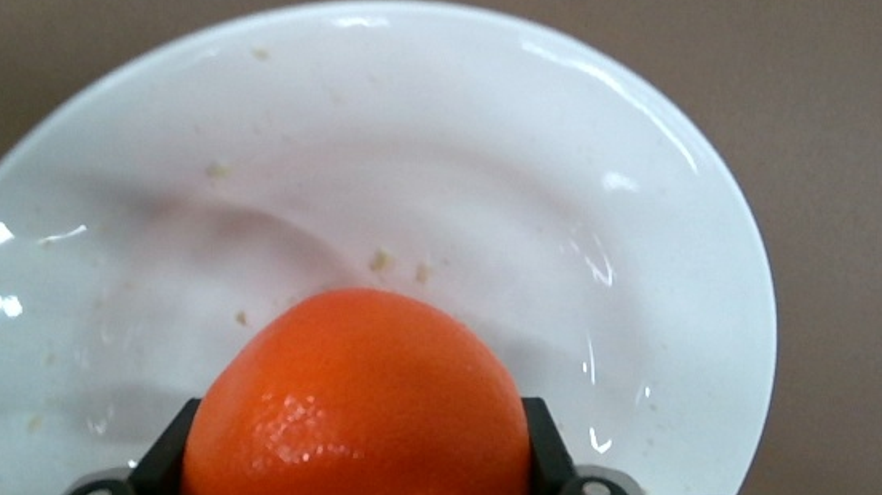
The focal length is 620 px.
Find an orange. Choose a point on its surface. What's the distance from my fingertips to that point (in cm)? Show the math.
Where the fingertips would meet: at (365, 421), depth ≈ 16.4 cm
Orange: at (358, 436), depth ≈ 10.9 cm
Forward = object depth - fingertip depth = 10.9 - 16.4 = -5.5 cm
Right of the fingertips ≈ 0.2 cm
Down from the fingertips ≈ -1.8 cm
Distance = √(forward² + right² + down²) = √((-5.5)² + 0.2² + (-1.8)²) = 5.8 cm
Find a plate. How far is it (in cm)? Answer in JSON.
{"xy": [454, 157], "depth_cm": 15.7}
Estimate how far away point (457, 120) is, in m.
0.150
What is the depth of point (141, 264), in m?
0.156
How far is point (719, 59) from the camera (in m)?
0.182
